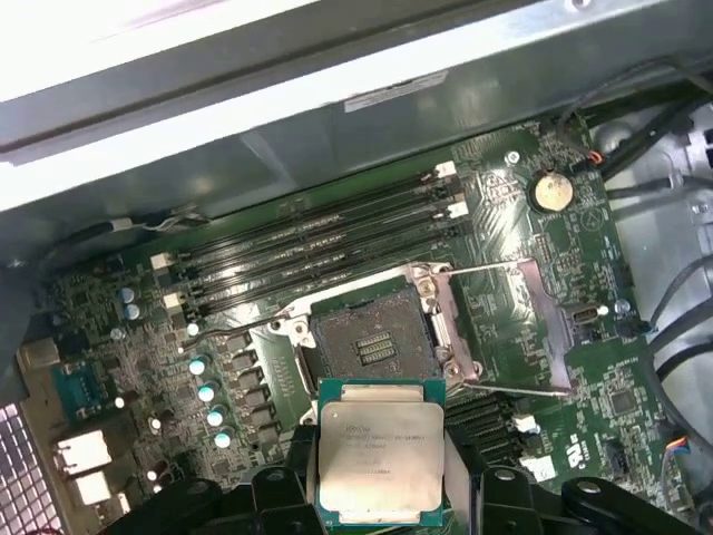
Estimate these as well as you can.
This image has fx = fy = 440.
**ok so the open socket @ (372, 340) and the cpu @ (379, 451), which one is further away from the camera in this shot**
The open socket

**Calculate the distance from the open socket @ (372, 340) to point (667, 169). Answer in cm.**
~19.8 centimeters

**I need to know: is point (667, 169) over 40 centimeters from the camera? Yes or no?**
No

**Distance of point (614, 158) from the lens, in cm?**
~24.4 centimeters

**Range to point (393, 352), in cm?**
~23.7 centimeters

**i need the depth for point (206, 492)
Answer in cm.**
~10.5 centimeters

